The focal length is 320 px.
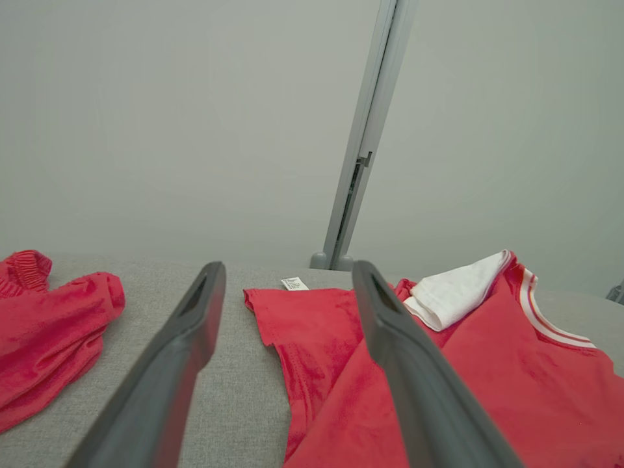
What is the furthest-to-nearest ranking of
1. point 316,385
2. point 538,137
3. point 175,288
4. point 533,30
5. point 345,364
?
point 538,137, point 533,30, point 175,288, point 345,364, point 316,385

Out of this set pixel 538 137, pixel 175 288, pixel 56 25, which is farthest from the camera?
pixel 538 137

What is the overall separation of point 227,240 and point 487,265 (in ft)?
1.801

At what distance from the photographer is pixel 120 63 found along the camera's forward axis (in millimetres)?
566

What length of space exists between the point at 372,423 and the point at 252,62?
0.625 metres

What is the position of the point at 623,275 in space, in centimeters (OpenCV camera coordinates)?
(99.2, 13.2, 103.6)

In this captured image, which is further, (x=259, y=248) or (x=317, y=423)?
(x=259, y=248)

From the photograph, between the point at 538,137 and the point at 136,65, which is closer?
the point at 136,65

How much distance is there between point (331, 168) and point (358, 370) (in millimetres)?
538

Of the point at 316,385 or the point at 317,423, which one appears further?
the point at 316,385

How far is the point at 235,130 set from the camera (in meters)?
0.659

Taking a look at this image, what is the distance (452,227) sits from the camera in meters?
0.852

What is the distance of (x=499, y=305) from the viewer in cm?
36.3

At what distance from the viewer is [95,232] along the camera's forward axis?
69.6 cm

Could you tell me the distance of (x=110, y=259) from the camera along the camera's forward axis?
390 mm

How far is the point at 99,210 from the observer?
0.677 metres

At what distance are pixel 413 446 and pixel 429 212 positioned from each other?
812 mm

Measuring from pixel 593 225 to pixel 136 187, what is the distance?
120.3 cm

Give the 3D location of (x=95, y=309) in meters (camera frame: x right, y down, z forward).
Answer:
(-0.168, 0.059, 0.240)

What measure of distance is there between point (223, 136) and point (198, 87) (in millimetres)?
105

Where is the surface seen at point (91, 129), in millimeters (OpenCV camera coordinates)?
(-438, -208, 605)

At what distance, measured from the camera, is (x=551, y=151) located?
2.624 ft

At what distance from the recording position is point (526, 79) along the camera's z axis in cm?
71.5
